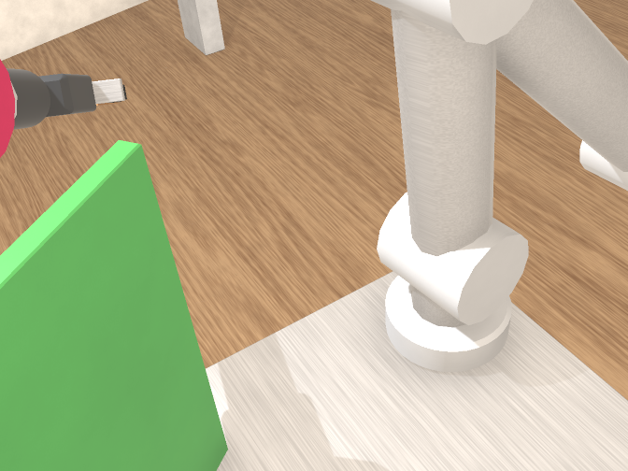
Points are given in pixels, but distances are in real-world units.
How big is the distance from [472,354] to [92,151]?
1834 millimetres

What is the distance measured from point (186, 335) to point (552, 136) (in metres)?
1.835

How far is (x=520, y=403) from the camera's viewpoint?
0.581 metres

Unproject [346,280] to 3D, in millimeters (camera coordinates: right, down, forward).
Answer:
(77, 108, 1713)

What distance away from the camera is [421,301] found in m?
0.598

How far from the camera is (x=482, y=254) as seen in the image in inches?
20.79

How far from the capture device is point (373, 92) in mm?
2340

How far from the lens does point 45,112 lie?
0.504 metres

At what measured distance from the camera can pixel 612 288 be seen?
162.9 centimetres

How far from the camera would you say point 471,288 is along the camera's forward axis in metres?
0.540

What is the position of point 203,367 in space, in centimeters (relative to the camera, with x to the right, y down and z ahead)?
(-7.6, 9.1, 49.7)

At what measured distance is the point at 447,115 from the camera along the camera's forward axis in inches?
17.72

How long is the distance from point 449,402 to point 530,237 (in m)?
1.269

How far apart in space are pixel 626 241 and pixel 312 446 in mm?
1409

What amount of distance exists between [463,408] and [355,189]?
1.415m

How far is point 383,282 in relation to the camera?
695 millimetres

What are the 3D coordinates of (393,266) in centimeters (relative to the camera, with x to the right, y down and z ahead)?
(6.6, 2.6, 59.3)
